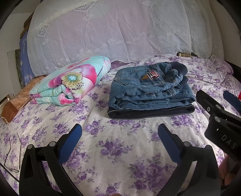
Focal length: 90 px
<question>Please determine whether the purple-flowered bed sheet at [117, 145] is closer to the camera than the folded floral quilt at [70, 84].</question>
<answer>yes</answer>
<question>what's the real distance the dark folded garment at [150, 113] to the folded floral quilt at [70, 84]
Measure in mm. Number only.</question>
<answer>266</answer>
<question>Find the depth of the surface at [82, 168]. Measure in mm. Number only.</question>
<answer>125</answer>
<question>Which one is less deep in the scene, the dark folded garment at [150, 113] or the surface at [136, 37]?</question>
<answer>dark folded garment at [150, 113]</answer>
